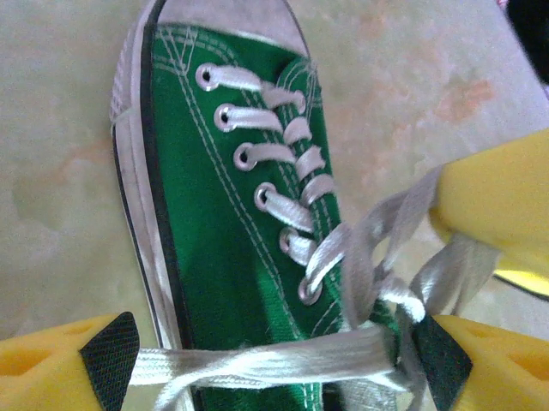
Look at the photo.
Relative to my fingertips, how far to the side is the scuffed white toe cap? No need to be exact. 5 millimeters left
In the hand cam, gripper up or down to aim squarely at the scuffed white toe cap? Up
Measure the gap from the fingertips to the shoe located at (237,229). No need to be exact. 32 millimeters
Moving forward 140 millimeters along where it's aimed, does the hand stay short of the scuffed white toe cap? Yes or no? No
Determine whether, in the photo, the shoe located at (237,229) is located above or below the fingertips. Above
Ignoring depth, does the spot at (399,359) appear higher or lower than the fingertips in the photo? Lower
